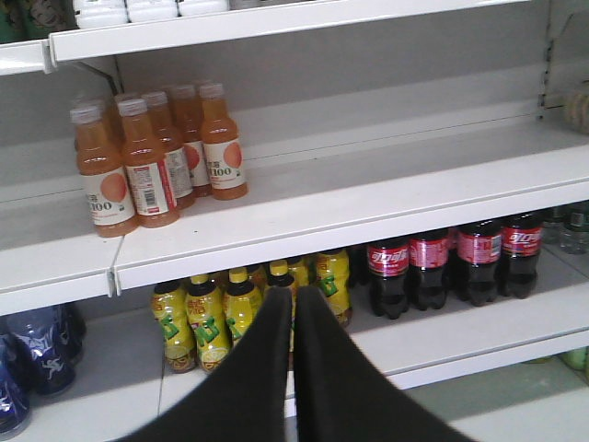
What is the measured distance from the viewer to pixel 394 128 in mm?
985

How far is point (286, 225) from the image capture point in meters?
0.69

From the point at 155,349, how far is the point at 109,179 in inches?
15.93

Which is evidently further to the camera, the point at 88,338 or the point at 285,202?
the point at 88,338

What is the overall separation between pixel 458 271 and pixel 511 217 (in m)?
0.14

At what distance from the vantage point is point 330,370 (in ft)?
0.26

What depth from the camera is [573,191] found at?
2.335 feet

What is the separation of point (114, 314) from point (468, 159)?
821 mm

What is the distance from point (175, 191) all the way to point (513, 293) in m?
0.69

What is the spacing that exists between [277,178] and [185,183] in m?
0.18

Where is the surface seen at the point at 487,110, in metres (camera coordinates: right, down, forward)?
(0.429, -0.212, 1.004)

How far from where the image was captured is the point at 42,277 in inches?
24.47

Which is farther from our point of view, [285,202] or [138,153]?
[285,202]

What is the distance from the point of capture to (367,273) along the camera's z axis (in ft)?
3.15

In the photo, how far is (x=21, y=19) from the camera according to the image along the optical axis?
0.74 meters

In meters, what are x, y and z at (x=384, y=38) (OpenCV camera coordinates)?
(0.184, -0.336, 0.912)

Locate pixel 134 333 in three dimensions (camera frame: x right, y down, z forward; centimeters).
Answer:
(-33.2, 26.9, 96.9)

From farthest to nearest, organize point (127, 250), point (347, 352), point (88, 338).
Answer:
point (88, 338) > point (127, 250) > point (347, 352)

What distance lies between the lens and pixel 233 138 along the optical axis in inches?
30.49

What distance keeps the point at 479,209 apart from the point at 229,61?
53.0 cm

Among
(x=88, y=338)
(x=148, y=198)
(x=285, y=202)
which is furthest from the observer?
(x=88, y=338)

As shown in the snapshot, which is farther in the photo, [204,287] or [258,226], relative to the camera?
[204,287]

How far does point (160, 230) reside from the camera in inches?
28.17
